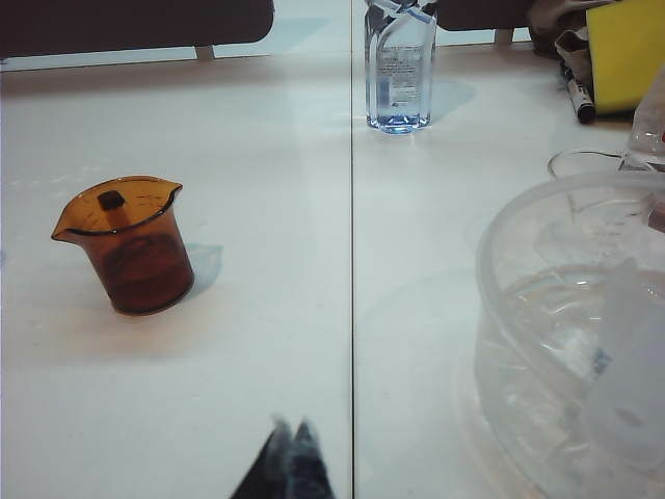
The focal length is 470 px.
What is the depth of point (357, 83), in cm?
54.8
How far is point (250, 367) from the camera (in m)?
0.244
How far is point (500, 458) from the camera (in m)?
0.200
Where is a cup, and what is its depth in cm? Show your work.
Position in the image: (130, 251)
Edges: (112, 179), (130, 315)
Span in the image = sqrt((130 - 112)^2 + (315 - 179)^2) = 137 px
Actual span ≈ 8.0 cm
Depth = focal length * actual span / span in the image = 470 * 8.0 / 137 = 27.4 cm
